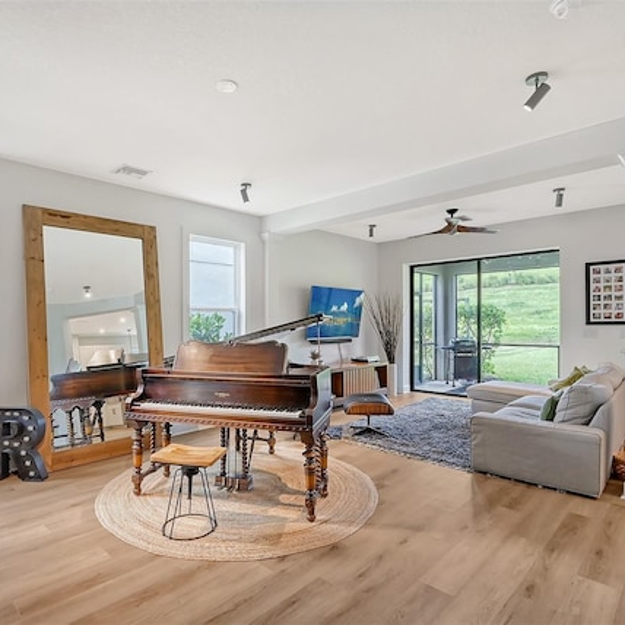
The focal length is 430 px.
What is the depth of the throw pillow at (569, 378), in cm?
436.7
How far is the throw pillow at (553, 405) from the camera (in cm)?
361.4
